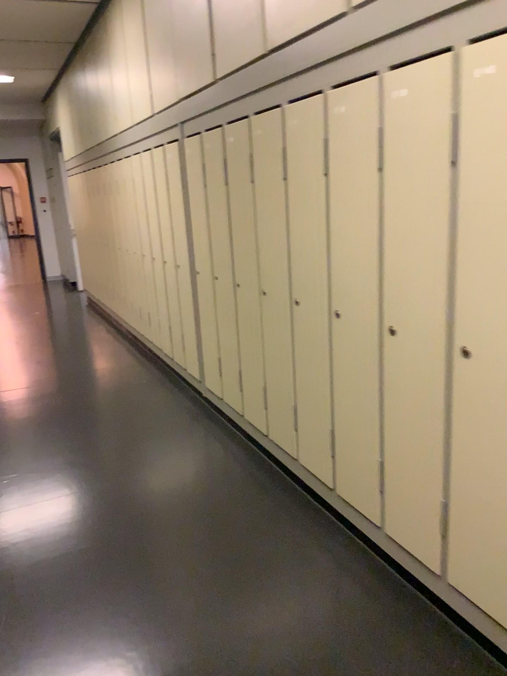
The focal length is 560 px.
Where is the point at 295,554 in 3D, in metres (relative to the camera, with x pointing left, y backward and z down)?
(-0.17, -2.26, 0.90)

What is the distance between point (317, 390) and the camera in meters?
2.40

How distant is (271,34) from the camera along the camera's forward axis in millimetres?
2176

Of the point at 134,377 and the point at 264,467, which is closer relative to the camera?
the point at 264,467

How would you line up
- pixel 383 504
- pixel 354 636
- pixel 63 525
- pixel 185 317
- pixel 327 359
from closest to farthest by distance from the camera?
1. pixel 354 636
2. pixel 383 504
3. pixel 327 359
4. pixel 63 525
5. pixel 185 317

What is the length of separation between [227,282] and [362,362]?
1.28 metres

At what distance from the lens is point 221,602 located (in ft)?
6.63

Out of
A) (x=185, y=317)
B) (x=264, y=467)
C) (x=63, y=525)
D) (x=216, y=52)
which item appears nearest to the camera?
(x=63, y=525)

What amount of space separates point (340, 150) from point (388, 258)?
0.42 m

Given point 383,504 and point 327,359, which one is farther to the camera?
point 327,359

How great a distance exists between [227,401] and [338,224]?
174cm

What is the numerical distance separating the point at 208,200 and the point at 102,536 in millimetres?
1846

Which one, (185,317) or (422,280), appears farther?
(185,317)

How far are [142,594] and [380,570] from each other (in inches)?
35.1

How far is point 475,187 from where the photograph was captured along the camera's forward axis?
1454 millimetres

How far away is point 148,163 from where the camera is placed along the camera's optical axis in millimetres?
4316

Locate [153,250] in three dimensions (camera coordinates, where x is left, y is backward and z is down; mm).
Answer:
(771, -4367, -619)

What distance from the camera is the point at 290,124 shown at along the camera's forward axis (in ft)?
7.45

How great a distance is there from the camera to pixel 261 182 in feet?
8.40

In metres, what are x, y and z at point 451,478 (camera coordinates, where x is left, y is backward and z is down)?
(-0.60, -1.70, 0.44)

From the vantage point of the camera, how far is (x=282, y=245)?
2467 mm

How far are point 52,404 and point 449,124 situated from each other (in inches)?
134

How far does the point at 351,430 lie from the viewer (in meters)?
2.19
